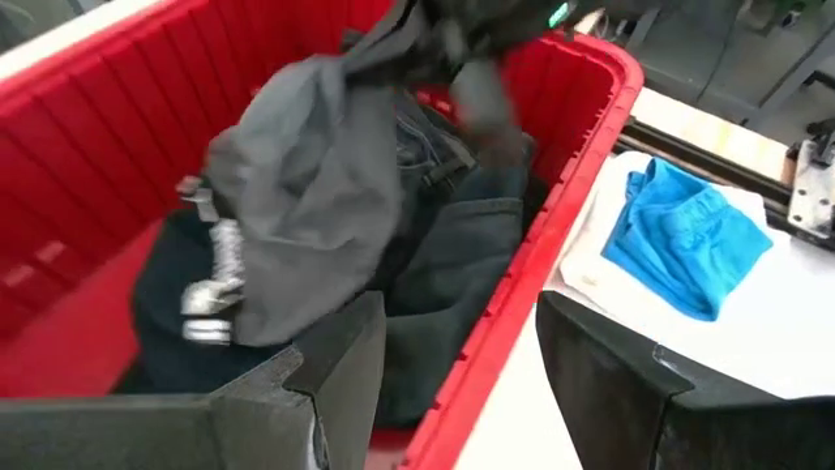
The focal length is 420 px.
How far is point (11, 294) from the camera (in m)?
0.374
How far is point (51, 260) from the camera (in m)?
0.394
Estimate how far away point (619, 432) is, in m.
0.070
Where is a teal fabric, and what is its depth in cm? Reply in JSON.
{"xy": [685, 243], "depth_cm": 47.5}
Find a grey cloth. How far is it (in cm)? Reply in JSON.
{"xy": [303, 163], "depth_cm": 29.0}
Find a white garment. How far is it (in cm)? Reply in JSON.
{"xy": [766, 345], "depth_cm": 49.1}
